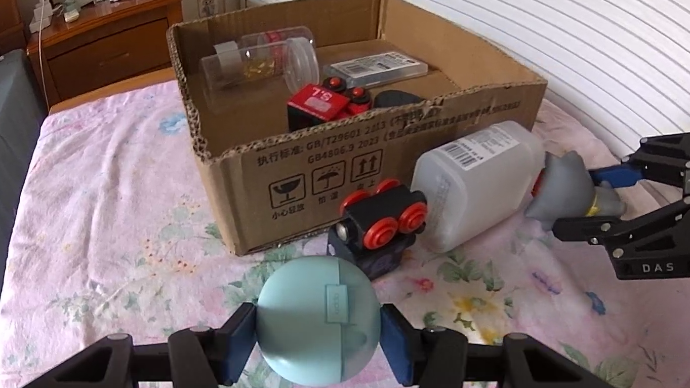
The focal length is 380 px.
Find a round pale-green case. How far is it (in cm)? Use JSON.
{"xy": [319, 328], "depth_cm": 13.0}
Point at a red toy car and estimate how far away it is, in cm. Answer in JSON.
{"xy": [326, 103], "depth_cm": 25.4}
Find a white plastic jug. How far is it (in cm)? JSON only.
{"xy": [473, 191], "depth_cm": 18.6}
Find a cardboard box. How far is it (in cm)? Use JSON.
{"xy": [324, 166], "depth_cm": 19.6}
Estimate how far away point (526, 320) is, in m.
0.19
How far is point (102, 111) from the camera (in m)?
0.33
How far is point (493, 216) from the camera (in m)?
0.22
